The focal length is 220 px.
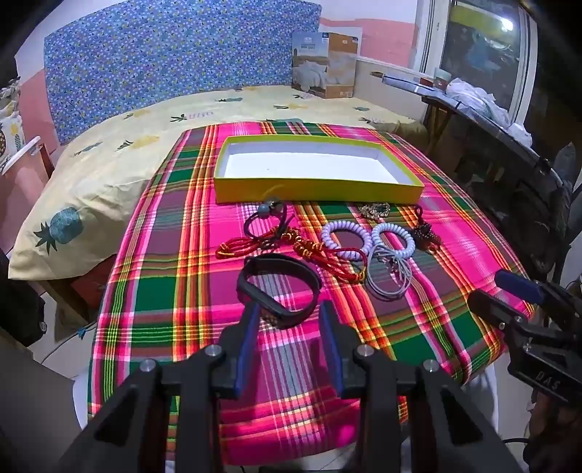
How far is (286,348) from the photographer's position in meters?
0.145

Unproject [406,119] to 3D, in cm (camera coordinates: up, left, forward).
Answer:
(77.9, -71.1, 103.7)

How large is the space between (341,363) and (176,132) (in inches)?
32.53

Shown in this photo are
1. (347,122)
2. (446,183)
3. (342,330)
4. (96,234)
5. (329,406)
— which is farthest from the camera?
(347,122)

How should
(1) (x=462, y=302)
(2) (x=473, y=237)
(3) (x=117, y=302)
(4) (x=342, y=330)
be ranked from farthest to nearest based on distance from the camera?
(2) (x=473, y=237) > (1) (x=462, y=302) > (3) (x=117, y=302) > (4) (x=342, y=330)

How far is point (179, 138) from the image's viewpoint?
0.408 m

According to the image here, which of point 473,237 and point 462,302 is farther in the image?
point 473,237

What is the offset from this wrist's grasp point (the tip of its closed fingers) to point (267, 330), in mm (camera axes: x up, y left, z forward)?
(-23, 15, 23)

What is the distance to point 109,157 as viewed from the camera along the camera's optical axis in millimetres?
502

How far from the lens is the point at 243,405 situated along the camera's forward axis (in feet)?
0.376

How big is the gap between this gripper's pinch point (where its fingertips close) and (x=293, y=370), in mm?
46

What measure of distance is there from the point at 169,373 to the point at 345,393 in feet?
0.211

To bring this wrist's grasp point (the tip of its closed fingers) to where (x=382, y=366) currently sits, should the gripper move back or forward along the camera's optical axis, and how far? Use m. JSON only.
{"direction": "back", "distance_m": 0.063}

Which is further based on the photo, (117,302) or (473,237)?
(473,237)

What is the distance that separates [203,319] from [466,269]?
288 mm

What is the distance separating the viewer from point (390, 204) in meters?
0.280

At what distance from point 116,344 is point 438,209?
430 mm

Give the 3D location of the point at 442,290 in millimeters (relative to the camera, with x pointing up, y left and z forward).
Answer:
(-42, -157, 184)

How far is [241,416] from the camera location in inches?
4.29

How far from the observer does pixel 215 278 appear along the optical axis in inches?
7.11

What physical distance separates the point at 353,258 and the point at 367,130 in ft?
1.569

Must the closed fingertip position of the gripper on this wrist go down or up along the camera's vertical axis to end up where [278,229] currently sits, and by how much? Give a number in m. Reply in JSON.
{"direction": "up", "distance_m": 0.053}

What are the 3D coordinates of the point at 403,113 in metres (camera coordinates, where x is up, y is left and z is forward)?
(0.895, -0.756, 1.122)

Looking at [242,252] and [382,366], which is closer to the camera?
[382,366]

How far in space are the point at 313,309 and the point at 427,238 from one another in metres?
0.166

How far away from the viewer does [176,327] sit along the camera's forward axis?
5.71 inches

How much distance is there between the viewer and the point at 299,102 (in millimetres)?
1055
